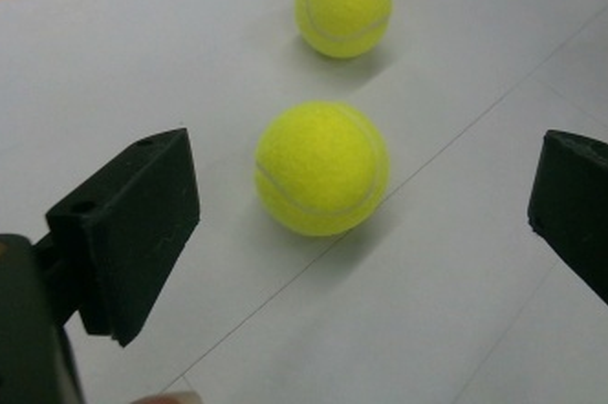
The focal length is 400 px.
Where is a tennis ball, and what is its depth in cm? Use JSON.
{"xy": [321, 152], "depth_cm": 16.9}
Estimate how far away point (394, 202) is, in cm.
23.1
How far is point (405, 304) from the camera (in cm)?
20.0
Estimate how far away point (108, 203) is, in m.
0.067
